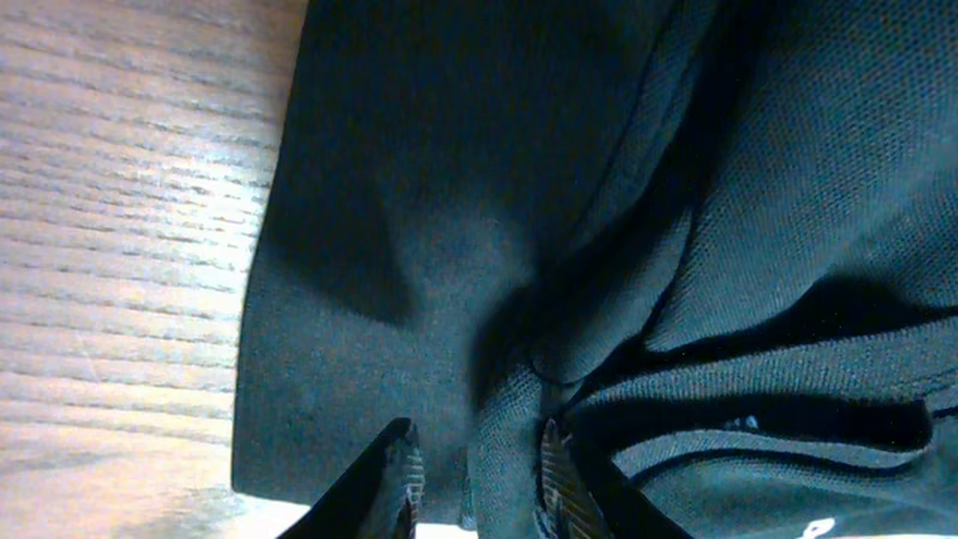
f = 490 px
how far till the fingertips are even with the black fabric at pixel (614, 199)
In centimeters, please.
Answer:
about 2.5 centimetres
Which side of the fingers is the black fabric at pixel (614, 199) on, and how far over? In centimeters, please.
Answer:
2.8 centimetres right
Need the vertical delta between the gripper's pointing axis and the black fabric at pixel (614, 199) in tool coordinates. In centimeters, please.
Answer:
4.1 centimetres up
